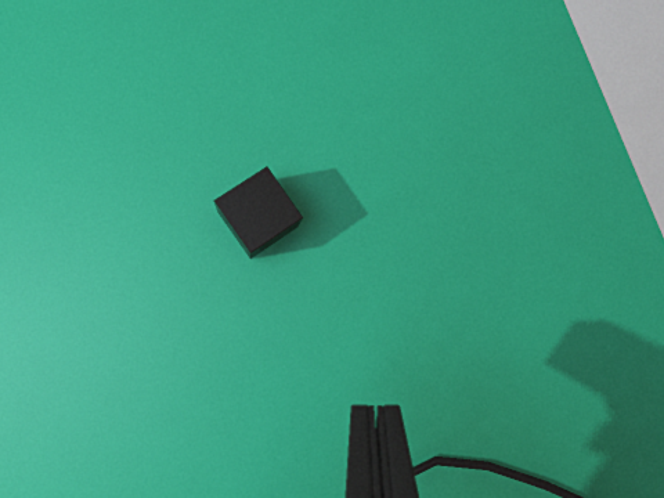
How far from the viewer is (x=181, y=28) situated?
0.736ft

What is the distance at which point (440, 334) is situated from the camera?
0.226 metres

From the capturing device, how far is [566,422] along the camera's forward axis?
23.1cm

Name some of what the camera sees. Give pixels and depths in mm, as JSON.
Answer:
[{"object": "cube", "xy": [257, 212], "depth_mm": 196}]

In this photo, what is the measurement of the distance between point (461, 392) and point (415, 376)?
0.021 metres

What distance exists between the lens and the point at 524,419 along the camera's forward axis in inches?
8.97

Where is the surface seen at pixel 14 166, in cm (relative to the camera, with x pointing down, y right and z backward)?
(-3.2, -12.5, -20.8)

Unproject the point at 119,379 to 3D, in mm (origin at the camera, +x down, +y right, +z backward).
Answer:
(51, -82, -205)

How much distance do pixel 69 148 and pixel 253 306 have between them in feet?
0.318

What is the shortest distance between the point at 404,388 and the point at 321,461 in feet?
0.147

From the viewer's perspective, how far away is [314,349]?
0.218m

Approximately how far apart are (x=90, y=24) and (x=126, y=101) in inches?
1.41

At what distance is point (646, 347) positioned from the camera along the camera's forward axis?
0.789 ft

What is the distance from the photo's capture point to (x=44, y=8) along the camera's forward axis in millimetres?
216

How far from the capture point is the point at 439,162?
0.772 feet
